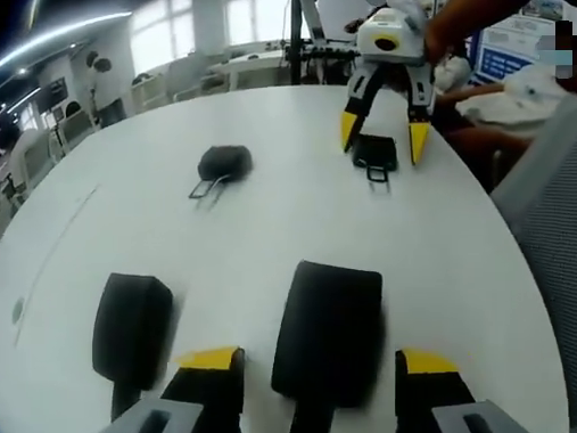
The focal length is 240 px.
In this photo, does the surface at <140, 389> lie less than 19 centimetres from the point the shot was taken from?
Yes
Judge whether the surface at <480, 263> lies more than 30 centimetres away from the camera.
No
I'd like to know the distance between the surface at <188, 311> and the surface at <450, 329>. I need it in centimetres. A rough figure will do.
17 centimetres
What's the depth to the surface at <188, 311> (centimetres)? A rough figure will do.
15 centimetres
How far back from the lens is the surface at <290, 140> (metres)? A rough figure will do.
0.32 metres
